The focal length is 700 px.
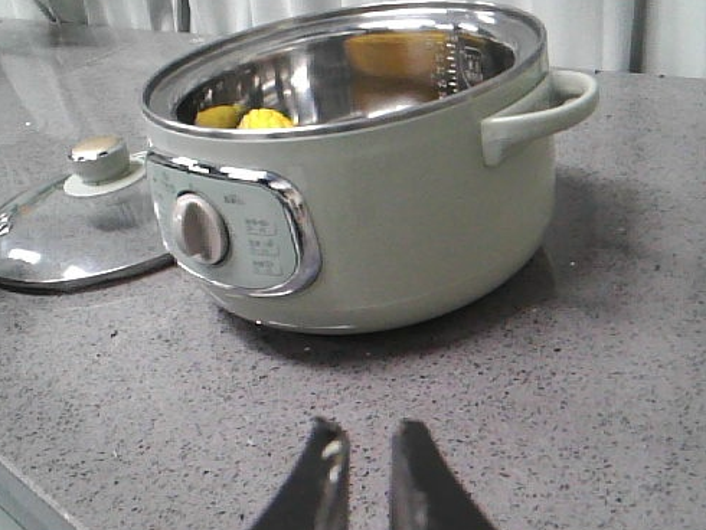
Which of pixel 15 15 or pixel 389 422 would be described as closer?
pixel 389 422

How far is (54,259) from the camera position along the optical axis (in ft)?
1.761

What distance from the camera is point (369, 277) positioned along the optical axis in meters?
0.362

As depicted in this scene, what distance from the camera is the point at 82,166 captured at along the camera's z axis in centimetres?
57.2

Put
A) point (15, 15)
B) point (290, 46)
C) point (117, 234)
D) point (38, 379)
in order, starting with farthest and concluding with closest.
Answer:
point (15, 15), point (117, 234), point (290, 46), point (38, 379)

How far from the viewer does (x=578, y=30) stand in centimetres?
71.5

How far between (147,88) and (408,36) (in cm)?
18.5

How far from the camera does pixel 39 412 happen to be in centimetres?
40.2

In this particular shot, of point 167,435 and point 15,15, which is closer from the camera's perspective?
point 167,435

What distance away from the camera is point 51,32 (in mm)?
1330

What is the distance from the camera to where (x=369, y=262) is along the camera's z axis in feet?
1.174

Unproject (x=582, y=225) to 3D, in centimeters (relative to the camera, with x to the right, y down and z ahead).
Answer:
(15.5, -2.7, 47.4)

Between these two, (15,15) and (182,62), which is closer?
(182,62)

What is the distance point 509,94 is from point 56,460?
0.967ft

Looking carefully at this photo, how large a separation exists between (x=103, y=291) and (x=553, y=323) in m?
0.311

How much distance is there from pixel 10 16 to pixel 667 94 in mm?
1323

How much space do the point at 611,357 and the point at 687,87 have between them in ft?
1.275

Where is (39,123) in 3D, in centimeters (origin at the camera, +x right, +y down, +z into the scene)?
(-37.6, -17.0, 86.5)

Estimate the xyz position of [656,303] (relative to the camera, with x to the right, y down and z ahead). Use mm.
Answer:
(169, 21, 392)

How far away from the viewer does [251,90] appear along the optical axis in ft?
1.662

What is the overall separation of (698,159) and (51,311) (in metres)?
0.478

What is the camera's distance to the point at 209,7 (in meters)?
1.027

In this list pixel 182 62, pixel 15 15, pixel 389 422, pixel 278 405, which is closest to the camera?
pixel 389 422
